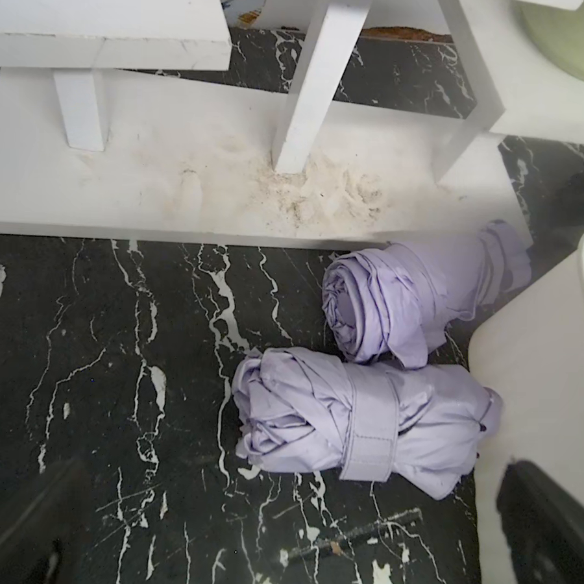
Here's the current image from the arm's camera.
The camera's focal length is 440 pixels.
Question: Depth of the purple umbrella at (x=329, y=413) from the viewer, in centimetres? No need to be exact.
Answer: 24

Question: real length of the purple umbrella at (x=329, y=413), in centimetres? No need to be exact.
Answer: 15

